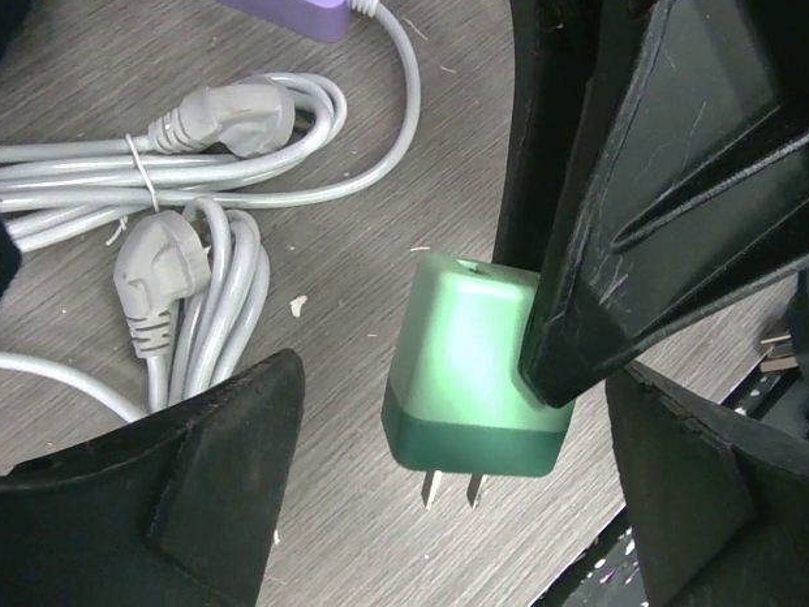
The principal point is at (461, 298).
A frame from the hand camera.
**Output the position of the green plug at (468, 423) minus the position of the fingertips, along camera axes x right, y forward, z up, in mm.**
(4, -29, -9)

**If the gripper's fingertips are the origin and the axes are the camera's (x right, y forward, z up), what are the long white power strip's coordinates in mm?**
(-101, 67, 28)

